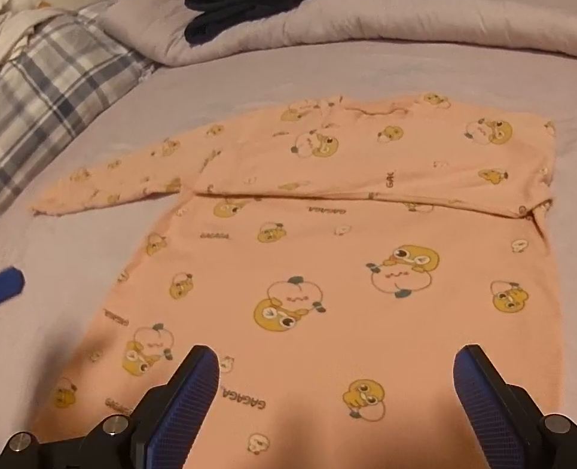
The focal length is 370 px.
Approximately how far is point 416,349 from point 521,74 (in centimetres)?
39.3

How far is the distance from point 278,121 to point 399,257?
0.25 metres

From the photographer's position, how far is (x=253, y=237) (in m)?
0.29

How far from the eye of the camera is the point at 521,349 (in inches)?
6.50

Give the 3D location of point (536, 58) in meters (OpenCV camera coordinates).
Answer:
(0.334, -0.254, 0.388)

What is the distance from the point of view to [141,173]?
0.44m

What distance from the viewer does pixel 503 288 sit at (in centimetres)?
19.4

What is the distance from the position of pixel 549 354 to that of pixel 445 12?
19.82 inches

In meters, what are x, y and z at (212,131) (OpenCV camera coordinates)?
(-0.099, -0.130, 0.454)

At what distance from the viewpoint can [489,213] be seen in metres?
0.24

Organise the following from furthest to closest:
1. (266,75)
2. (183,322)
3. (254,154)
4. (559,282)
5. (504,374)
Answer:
1. (266,75)
2. (254,154)
3. (183,322)
4. (559,282)
5. (504,374)

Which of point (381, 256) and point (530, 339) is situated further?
point (381, 256)

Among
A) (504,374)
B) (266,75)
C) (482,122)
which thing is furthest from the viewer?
(266,75)

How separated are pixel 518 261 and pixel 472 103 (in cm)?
21.0

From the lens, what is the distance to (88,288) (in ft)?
1.06

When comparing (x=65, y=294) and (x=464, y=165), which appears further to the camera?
(x=65, y=294)

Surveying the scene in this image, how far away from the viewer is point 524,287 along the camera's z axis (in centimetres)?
18.9

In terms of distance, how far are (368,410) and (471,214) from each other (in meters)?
0.16

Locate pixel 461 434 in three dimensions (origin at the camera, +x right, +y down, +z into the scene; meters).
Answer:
(0.083, 0.098, 0.148)

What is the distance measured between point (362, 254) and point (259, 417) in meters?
0.13

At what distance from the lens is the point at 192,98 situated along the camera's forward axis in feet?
1.89

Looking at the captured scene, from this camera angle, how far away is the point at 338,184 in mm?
302

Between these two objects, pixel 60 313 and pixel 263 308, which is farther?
pixel 60 313
